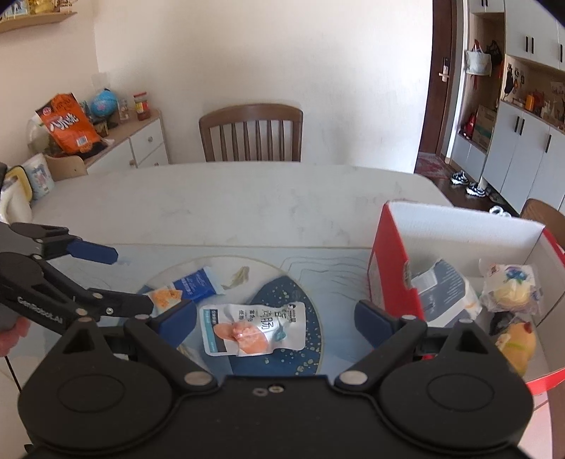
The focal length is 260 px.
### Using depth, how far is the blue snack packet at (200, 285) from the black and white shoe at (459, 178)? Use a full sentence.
The estimated distance from the black and white shoe at (459, 178) to the blue snack packet at (200, 285) is 2742 millimetres.

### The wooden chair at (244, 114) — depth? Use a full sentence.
The wooden chair at (244, 114) is at a depth of 1052 millimetres.

